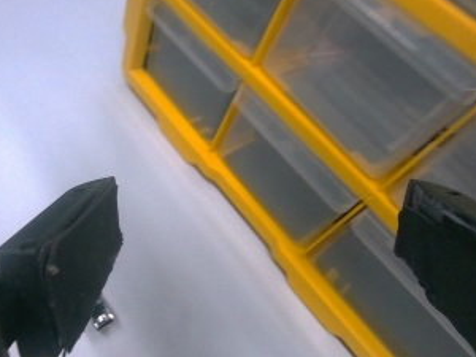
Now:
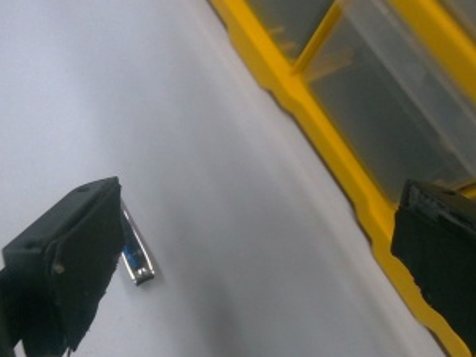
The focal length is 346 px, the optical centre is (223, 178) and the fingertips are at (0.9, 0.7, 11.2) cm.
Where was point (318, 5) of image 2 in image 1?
[222, 104]
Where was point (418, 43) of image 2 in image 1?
[287, 128]
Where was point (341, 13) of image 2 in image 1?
[237, 110]
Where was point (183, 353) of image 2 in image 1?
out of view
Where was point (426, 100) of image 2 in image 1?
[299, 165]
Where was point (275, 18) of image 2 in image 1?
[193, 110]
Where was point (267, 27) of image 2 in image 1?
[187, 117]
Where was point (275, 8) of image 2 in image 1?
[192, 103]
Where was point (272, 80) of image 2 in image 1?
[195, 156]
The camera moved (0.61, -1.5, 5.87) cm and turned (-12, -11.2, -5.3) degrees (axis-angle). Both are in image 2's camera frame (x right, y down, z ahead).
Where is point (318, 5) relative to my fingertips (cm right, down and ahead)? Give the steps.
Same point in image 1: (222, 104)
Lens distortion: small, but the shift is too small to rely on once the turn is undone
Depth by eye ≈ 20.0 cm
Right of the camera = (x - centre x) · depth / focal length = (318 - 223) · 20.0 / 346 = 5.5 cm
Down from the camera = (y - centre y) · depth / focal length = (5 - 178) · 20.0 / 346 = -10.0 cm
From the fingertips = (right, down, depth) - fingertips = (5.5, -10.0, 20.0) - (0.9, 0.7, 11.2) = (4.6, -10.7, 8.8) cm
Is that point where the fingertips would close? no
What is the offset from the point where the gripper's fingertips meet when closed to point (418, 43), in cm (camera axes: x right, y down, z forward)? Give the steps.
Same point in image 1: (287, 128)
Lens distortion: small
With the camera's turn undone = (287, 128) rotated by (12, 11.2, 5.3) degrees = (375, 55)
Parallax in x = 375 - 418 = -43 px
Pixels from centre = 375 - 223 = 152 px
Depth = (focal length · move right - pixels from centre · move ahead) / parallax = (346 · 0.61 - 152 · 5.87) / (-43) = (211.06 - 892.24) / (-43) = -681.18 / (-43) = 15.8 cm
Right of the camera = (x - centre x) · depth / focal length = (418 - 223) · 15.8 / 346 = 8.9 cm
Down from the camera = (y - centre y) · depth / focal length = (43 - 178) · 15.8 / 346 = -6.2 cm
From the fingertips = (right, down, depth) - fingertips = (8.9, -6.2, 15.8) - (0.9, 0.7, 11.2) = (8.0, -6.9, 4.6) cm
Is that point where the fingertips would close? no
